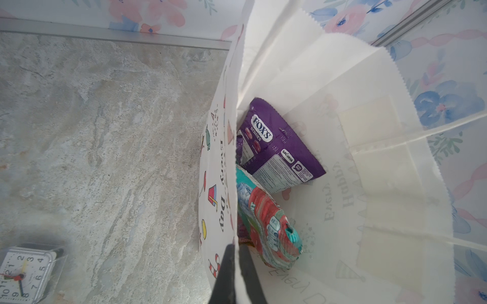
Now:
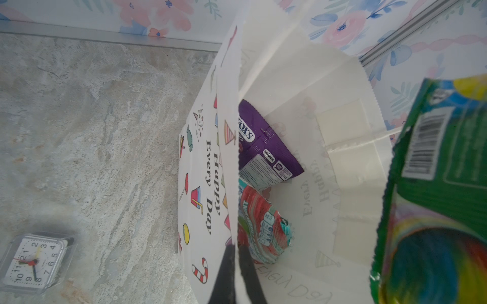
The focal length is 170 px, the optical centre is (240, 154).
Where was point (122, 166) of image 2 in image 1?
[114, 170]
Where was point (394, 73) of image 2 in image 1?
hidden
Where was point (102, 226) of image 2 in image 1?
[94, 235]
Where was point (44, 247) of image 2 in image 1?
[31, 260]
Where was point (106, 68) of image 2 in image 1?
[95, 66]
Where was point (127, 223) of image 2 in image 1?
[121, 231]
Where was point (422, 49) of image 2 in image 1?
[423, 44]
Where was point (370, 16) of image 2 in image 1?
[371, 10]
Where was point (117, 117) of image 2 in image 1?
[108, 119]
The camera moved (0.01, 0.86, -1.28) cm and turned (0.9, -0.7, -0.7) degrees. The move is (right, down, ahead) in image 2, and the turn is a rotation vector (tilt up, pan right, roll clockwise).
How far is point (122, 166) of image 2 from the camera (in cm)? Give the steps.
In image 1: (114, 170)
Lens distortion: small
With the camera's turn undone = (114, 170) rotated by (-0.9, 0.7, 0.7) degrees = (117, 171)
Parallax in x = 117 − 122 = -5 px, too small to triangulate
Depth ≈ 29.7 cm
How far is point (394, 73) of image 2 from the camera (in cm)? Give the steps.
In image 1: hidden, so can't triangulate
Depth ≈ 63.8 cm
